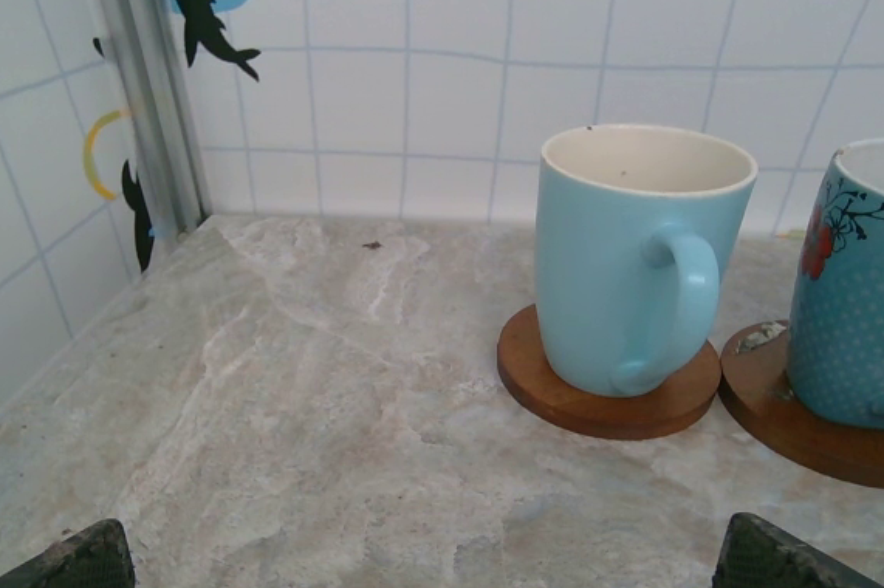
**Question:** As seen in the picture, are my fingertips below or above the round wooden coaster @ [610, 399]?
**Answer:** Below.

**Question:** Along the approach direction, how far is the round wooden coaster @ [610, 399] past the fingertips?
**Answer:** 16.7 cm.

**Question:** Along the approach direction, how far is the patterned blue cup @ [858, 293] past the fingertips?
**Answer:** 13.9 cm.

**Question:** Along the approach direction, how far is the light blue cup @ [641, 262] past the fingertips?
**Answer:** 14.1 cm.

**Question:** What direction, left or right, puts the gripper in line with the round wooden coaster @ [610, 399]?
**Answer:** Right.

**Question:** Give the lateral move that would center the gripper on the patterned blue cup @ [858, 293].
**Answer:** Right by 16.4 cm.

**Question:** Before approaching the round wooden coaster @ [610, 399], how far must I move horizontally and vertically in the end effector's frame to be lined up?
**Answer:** Right by 8.8 cm, down by 8.0 cm.

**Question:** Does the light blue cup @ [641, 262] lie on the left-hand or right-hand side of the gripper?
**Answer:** Right.

